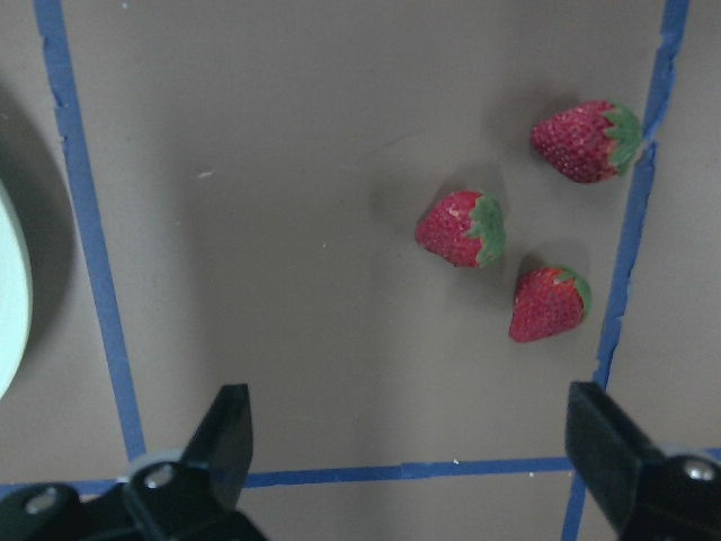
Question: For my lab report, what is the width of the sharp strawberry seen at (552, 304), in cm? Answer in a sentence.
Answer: The width across the sharp strawberry seen at (552, 304) works out to 3.2 cm.

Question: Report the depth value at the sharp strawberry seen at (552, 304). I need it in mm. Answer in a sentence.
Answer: From the lens, the sharp strawberry seen at (552, 304) is about 218 mm away.

